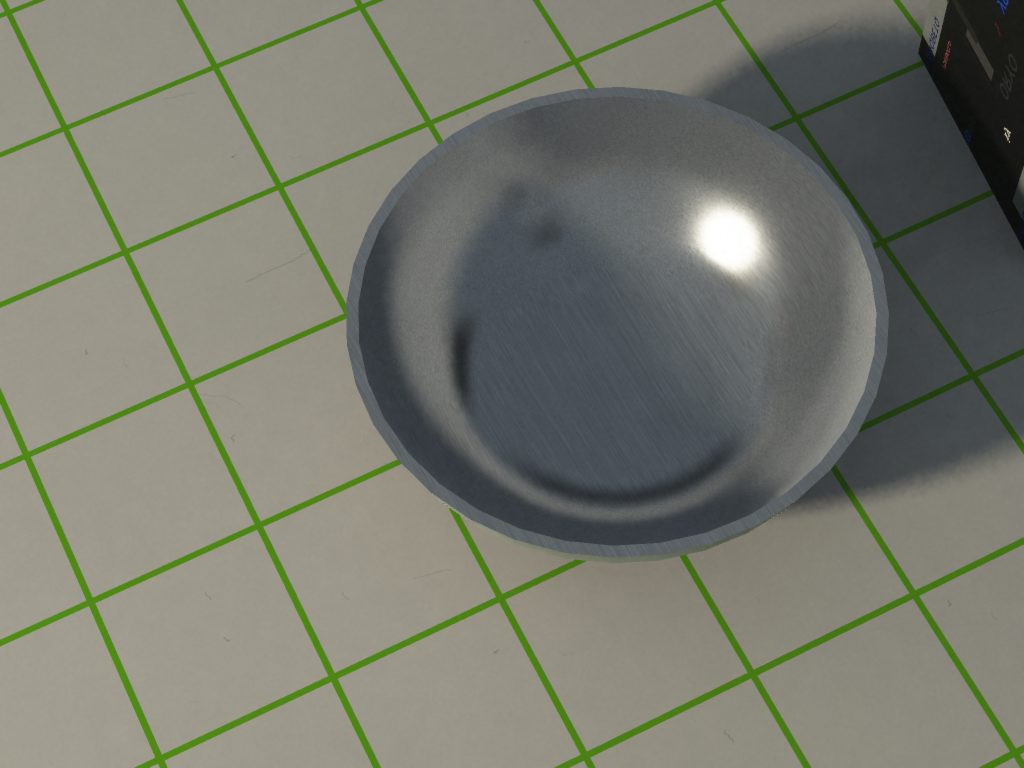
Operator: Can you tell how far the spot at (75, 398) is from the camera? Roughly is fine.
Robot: approximately 576 mm
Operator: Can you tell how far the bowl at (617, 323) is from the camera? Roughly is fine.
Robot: approximately 578 mm
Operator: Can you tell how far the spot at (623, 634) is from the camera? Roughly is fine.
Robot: approximately 541 mm
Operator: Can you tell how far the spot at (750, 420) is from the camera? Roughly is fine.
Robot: approximately 562 mm
